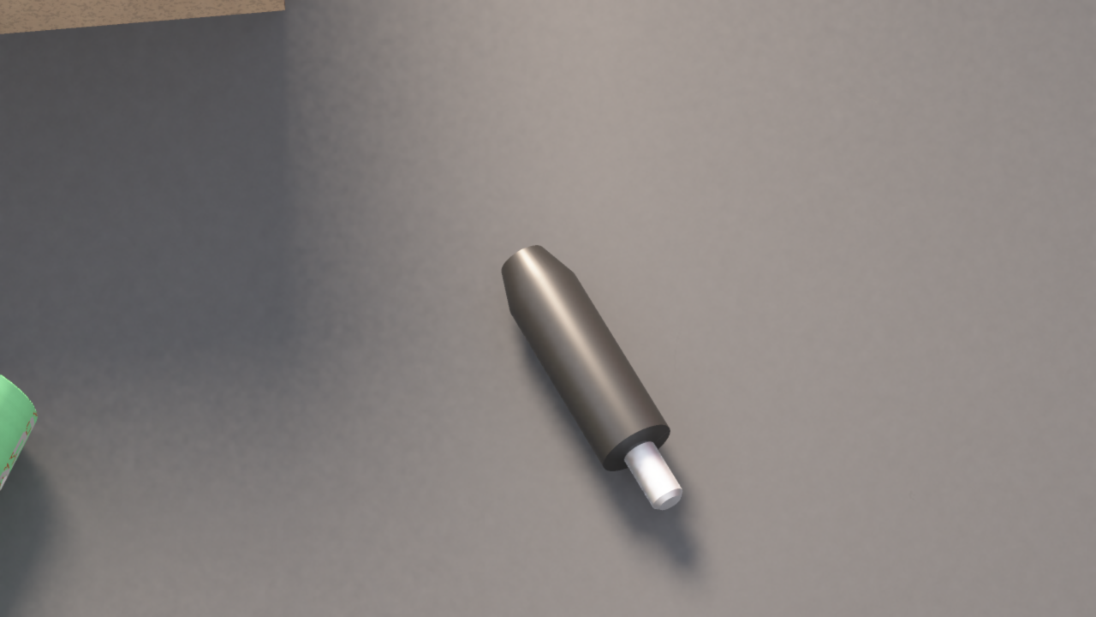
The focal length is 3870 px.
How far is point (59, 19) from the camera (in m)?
0.666
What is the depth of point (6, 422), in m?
0.615
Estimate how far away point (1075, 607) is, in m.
0.615
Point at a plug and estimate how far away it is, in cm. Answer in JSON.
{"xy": [589, 371], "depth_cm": 62.3}
